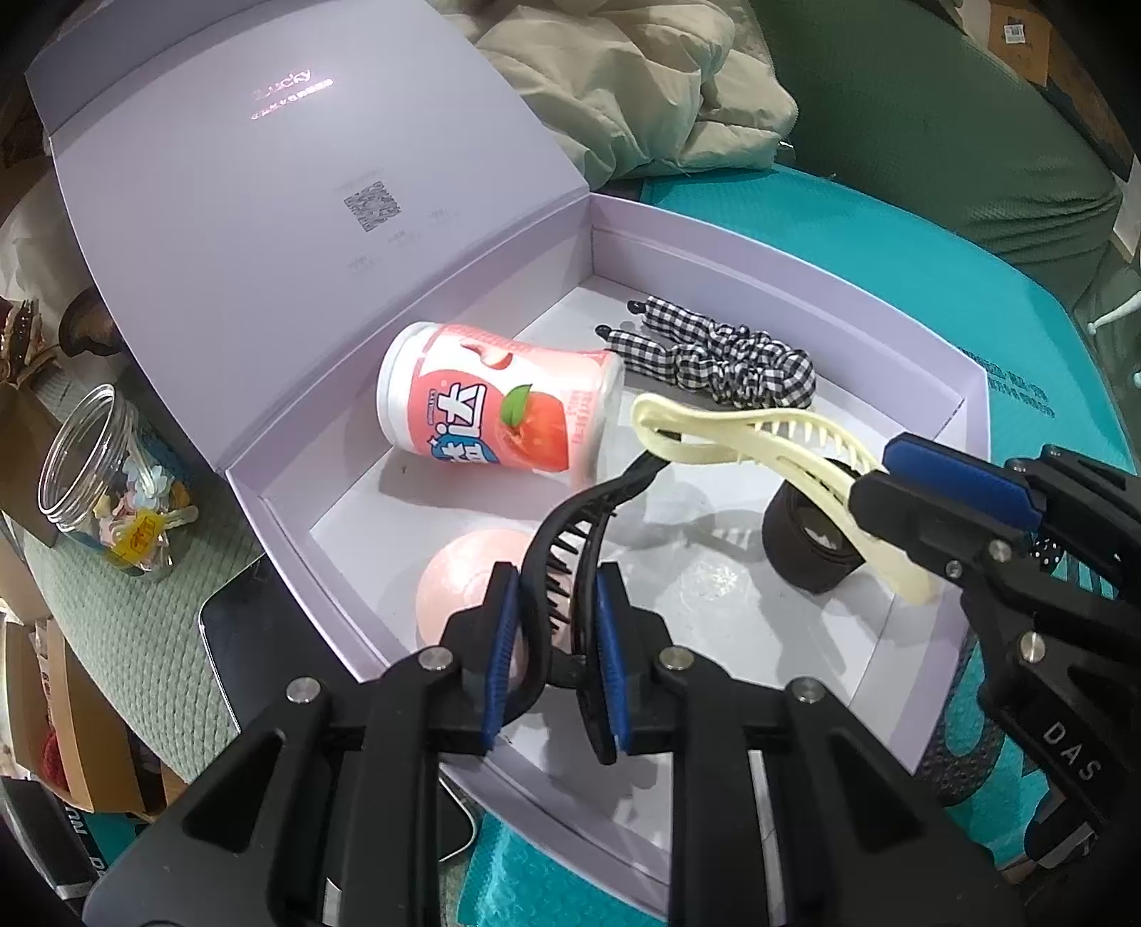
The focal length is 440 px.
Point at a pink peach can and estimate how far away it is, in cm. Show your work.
Location: (461, 393)
Opposite edges: (485, 463), (508, 339)
Size in the image = sqrt((508 - 485)^2 + (463 - 339)^2) = 126 px
Actual size ≈ 4.4 cm
Distance = focal length * actual size / size in the image = 440 * 4.4 / 126 = 15.4 cm
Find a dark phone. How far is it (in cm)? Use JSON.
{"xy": [259, 639], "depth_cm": 13.8}
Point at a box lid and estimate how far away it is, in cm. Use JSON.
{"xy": [294, 168], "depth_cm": 12.6}
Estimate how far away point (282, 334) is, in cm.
13.4
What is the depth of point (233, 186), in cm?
11.3
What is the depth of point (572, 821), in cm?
8.5
